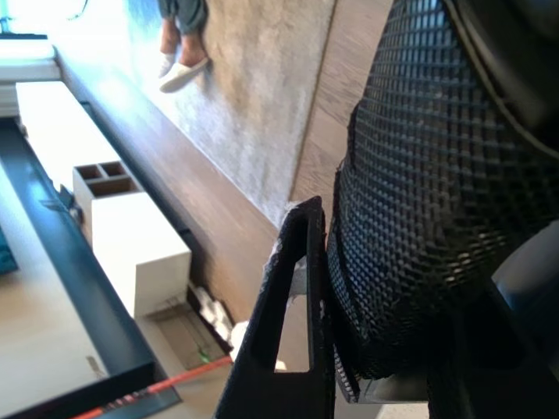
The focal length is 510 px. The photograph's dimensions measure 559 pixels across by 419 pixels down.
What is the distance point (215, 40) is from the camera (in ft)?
7.866

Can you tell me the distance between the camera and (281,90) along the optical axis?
205.4cm

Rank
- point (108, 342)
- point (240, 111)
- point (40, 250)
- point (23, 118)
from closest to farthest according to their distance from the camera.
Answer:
point (240, 111) < point (108, 342) < point (40, 250) < point (23, 118)

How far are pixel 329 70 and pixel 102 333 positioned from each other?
192.2cm

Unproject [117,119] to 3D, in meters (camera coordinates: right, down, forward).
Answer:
(-1.109, -0.617, 3.645)

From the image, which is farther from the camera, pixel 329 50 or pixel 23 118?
pixel 23 118

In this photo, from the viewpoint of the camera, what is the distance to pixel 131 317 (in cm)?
289.7

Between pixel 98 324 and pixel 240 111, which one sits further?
pixel 98 324

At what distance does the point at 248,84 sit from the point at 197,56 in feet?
1.236

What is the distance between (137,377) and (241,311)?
62.7cm

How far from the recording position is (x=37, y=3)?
4.536 metres

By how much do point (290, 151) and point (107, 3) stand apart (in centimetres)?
196.9

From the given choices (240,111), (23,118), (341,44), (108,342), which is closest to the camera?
(341,44)

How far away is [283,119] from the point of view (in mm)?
2082

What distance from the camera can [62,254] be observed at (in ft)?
10.729

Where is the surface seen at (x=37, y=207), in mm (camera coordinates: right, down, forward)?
(-1641, -10, 3599)

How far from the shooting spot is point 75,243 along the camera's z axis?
11.068 ft

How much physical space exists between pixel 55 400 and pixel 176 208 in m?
1.239

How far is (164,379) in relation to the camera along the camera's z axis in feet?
8.718

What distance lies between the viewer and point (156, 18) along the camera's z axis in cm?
283.1

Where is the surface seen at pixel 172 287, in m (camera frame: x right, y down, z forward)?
(-0.605, 0.449, 2.931)

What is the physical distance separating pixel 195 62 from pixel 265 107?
1.699ft

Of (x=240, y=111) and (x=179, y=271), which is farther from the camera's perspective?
(x=179, y=271)
